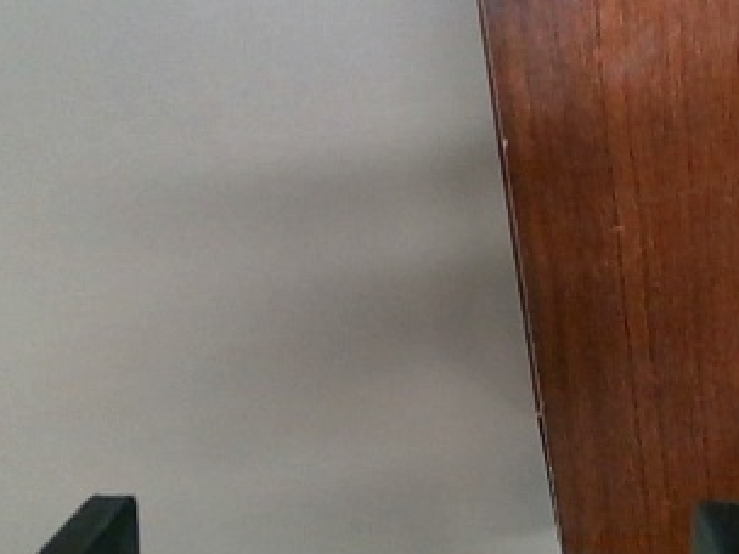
How do the spot at pixel (618,134) and the spot at pixel (168,406) compare, which is closer to the camera? Format: JSON
=> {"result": "spot at pixel (618,134)"}
How far do you reckon the spot at pixel (421,409) is from the spot at pixel (470,482)? [millimeters] A rough figure will do. Format: JSON
=> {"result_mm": 60}
Has the spot at pixel (616,44) got more than 730 millimetres of space between it and the camera? Format: JSON
=> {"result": false}
